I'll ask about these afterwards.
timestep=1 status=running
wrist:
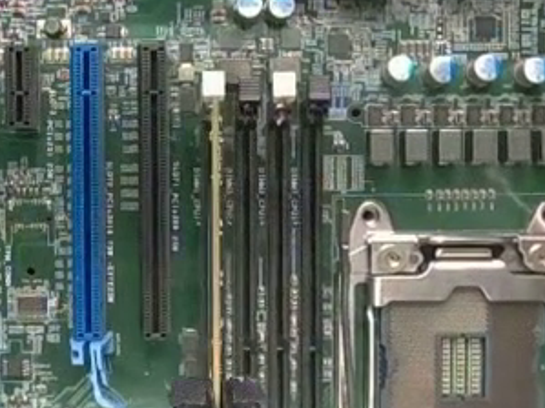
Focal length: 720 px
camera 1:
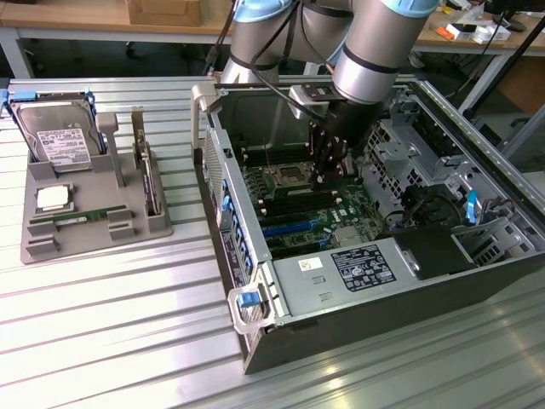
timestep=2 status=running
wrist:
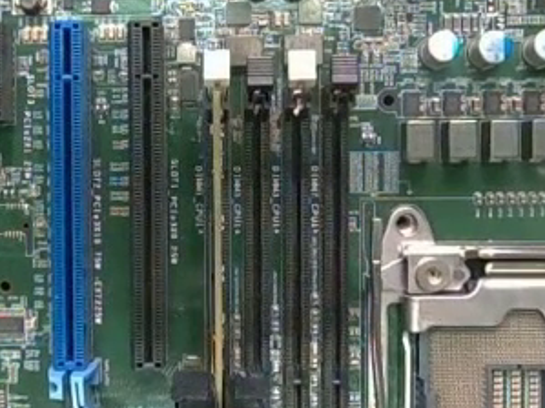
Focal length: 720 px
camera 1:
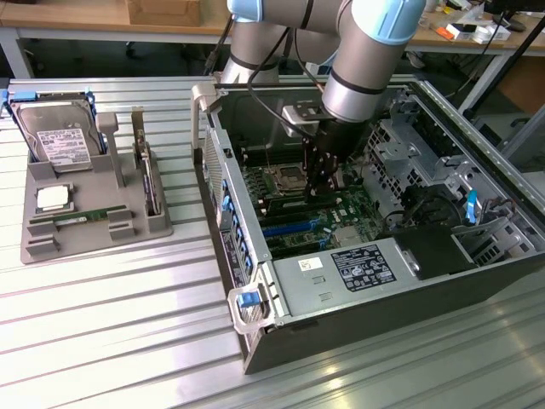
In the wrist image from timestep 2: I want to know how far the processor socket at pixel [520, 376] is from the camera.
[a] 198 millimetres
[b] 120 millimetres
a
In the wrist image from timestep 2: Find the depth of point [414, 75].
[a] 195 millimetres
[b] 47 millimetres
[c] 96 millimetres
a
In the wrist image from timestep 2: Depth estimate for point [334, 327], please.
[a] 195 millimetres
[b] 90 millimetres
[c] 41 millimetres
a
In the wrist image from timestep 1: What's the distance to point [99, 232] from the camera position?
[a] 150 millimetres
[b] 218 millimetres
b
